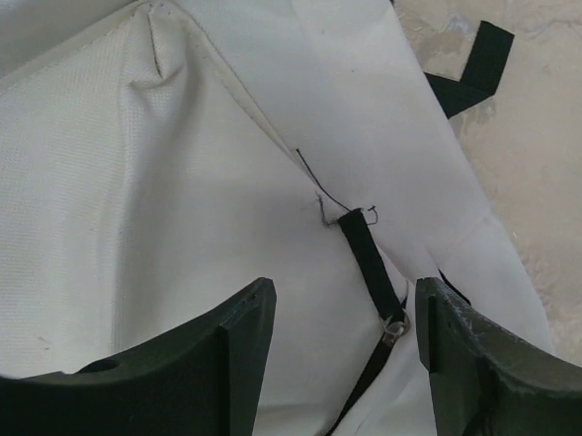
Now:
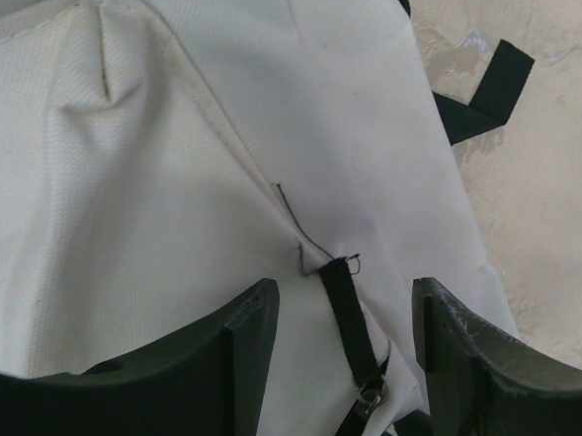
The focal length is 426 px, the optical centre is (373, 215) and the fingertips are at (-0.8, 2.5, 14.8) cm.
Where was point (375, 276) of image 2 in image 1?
[390, 228]
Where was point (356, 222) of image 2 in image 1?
[367, 179]
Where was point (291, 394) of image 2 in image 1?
[326, 328]
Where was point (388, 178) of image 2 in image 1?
[391, 141]
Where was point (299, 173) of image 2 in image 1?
[314, 139]
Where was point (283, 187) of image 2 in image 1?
[301, 152]
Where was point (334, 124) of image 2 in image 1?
[338, 98]
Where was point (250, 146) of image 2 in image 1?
[271, 118]
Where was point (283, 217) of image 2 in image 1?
[304, 176]
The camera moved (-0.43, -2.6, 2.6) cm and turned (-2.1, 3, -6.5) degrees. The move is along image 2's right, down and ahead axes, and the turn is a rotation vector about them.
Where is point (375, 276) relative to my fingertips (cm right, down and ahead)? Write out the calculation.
Same point in image 1: (390, 228)
Lens distortion: small
Without the rotation = (390, 228) rotated by (2.1, -3, 6.5) degrees = (367, 213)
Shift in y = 213 - 276 = -63 px
Pixels from centre = 213 - 215 = -2 px
Depth = (focal length × move down - pixels from centre × move ahead) / shift = (426 × (-2.6) - (-2) × 2.6) / (-63) = (-1107.6 - (-5.2)) / (-63) = -1102.4 / (-63) = 17.5 cm
Right of the camera = (x - centre x) × depth / focal length = (375 - 373) × 17.5 / 426 = 0.1 cm
Down from the camera = (y - centre y) × depth / focal length = (276 - 215) × 17.5 / 426 = 2.5 cm
Offset = (right, down, depth) - fingertips = (0.1, 2.5, 17.5) - (-0.8, 2.5, 14.8) = (0.9, 0.0, 2.7) cm
If I closed now, would that point be between the fingertips? no
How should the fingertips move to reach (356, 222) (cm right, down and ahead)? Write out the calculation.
Same point in image 1: (367, 179)
Lens distortion: small
Without the rotation = (367, 179) rotated by (2.1, -3, 6.5) degrees = (350, 161)
Shift in y = 161 - 222 = -61 px
Pixels from centre = 161 - 215 = -54 px
Depth = (focal length × move down - pixels from centre × move ahead) / shift = (426 × (-2.6) - (-54) × 2.6) / (-61) = (-1107.6 - (-140.4)) / (-61) = -967.2 / (-61) = 15.9 cm
Right of the camera = (x - centre x) × depth / focal length = (356 - 373) × 15.9 / 426 = -0.6 cm
Down from the camera = (y - centre y) × depth / focal length = (222 - 215) × 15.9 / 426 = 0.3 cm
Offset = (right, down, depth) - fingertips = (-0.6, 0.3, 15.9) - (-0.8, 2.5, 14.8) = (0.2, -2.2, 1.1) cm
If I closed now, would that point be between the fingertips? no
